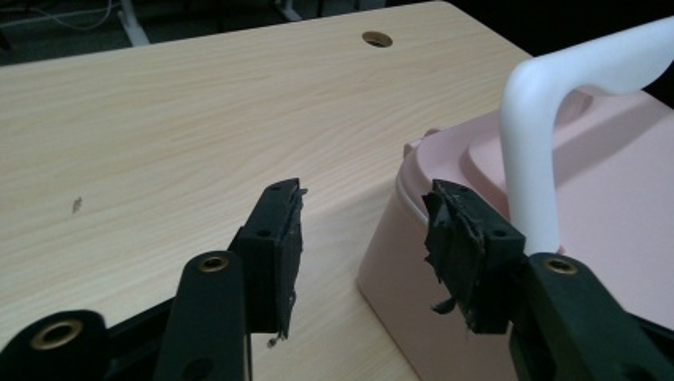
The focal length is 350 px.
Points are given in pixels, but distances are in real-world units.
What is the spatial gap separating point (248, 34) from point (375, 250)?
398mm

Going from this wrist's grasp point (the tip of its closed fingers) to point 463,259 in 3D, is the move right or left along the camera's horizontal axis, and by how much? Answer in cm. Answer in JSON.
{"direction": "right", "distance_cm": 2.1}

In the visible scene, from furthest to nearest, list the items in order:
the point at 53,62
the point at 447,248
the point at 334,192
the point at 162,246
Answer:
the point at 53,62
the point at 334,192
the point at 162,246
the point at 447,248

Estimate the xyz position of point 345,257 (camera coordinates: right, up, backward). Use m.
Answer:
(0.007, -0.057, -0.295)

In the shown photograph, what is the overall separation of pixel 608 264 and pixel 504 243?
0.364 ft

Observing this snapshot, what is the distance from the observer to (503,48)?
0.600m

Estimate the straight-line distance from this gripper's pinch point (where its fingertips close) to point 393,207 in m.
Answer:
0.088

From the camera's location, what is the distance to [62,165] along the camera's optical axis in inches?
11.94

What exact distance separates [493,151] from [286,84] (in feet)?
1.023

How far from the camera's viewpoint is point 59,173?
0.298m

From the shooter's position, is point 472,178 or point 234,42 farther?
point 234,42

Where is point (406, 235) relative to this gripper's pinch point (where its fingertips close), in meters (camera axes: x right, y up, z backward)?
(0.030, -0.018, -0.083)

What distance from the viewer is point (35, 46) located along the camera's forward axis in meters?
1.330

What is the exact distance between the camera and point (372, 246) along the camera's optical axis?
240 millimetres

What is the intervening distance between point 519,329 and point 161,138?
1.158ft

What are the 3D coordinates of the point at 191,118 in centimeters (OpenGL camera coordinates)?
(-15.5, 7.7, -36.7)

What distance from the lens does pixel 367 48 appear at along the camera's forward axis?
52.1 centimetres

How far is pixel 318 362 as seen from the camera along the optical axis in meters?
0.240

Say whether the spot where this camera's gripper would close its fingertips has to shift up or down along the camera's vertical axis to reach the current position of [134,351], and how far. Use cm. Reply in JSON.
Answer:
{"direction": "down", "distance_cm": 2.2}

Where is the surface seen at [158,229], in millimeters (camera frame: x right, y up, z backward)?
(-146, -32, -281)

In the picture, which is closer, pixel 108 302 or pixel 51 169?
pixel 108 302

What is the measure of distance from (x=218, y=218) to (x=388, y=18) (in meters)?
0.481

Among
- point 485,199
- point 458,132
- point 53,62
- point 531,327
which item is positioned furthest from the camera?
point 53,62

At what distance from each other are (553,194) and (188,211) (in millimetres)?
269

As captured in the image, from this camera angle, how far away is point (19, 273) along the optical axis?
0.243 m

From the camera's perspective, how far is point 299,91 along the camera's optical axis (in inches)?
16.80
